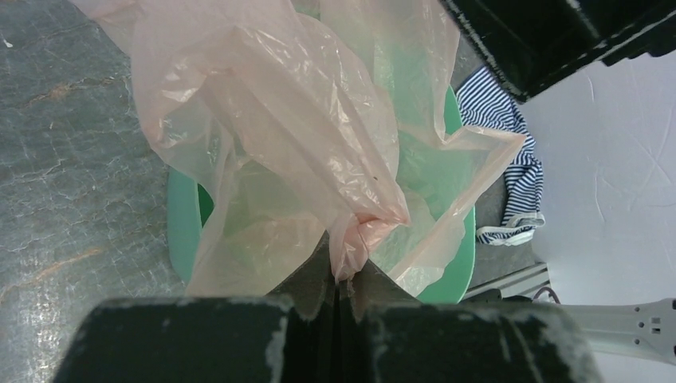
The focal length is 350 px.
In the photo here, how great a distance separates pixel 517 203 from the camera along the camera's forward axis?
0.743 metres

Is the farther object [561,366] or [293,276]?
[293,276]

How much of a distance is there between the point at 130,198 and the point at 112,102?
108 millimetres

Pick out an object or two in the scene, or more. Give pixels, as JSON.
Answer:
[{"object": "bag", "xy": [362, 231]}]

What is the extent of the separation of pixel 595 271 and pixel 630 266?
2.56 inches

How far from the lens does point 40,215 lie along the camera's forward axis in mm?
330

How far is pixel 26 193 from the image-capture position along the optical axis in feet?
1.072

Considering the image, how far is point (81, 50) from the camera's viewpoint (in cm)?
36.8

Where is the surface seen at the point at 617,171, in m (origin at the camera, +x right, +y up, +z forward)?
(0.551, 0.042, 0.685)

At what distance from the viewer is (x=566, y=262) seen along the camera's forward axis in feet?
2.555

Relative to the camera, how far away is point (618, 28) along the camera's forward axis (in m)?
0.080

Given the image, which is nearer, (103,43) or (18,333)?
(18,333)

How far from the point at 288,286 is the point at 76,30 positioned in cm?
44.0

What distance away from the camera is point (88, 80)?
0.367m

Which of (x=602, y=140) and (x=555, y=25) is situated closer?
(x=555, y=25)

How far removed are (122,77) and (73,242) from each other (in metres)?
0.186

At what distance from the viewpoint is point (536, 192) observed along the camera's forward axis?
0.743 metres

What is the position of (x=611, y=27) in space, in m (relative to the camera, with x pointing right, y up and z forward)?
(0.063, 0.039, 0.080)
